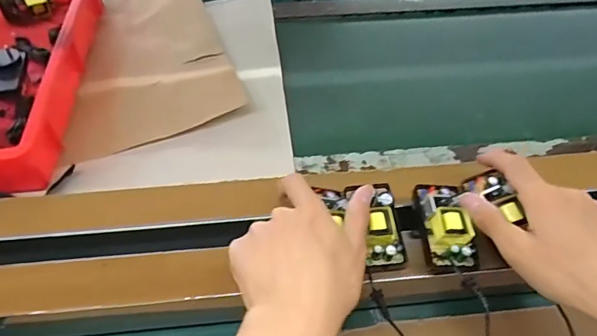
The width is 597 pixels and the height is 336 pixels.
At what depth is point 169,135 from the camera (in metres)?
0.580

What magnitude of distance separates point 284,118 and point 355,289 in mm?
312

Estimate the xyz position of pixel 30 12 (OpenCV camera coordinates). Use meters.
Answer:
(-0.421, -0.244, 0.700)

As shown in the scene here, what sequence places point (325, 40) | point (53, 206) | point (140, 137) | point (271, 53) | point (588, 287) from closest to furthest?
point (588, 287), point (53, 206), point (140, 137), point (271, 53), point (325, 40)

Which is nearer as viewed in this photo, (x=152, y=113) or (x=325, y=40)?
(x=152, y=113)

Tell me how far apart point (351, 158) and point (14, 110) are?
0.438 meters

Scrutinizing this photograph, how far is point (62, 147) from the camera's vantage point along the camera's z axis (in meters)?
0.547

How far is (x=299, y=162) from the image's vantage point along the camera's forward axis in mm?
549

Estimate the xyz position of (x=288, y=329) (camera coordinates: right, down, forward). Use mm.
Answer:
(-6, 99, 275)

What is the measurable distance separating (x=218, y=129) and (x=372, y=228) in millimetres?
278

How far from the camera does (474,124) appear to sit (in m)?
0.618

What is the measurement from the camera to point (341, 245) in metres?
0.346

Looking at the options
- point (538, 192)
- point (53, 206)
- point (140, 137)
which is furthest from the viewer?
point (140, 137)

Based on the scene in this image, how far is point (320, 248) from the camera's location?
329 mm

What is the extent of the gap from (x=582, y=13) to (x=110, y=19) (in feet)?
2.660

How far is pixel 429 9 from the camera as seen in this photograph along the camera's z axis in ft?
2.528

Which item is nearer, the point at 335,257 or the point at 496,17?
the point at 335,257

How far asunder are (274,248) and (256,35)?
429 millimetres

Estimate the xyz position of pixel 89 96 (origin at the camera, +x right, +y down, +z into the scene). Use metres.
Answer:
(-0.289, -0.099, 0.615)

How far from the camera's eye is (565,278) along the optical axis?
32.9cm

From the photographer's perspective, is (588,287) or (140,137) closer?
(588,287)

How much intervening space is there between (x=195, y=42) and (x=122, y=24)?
12.8cm

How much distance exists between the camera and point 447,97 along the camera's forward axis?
653 mm
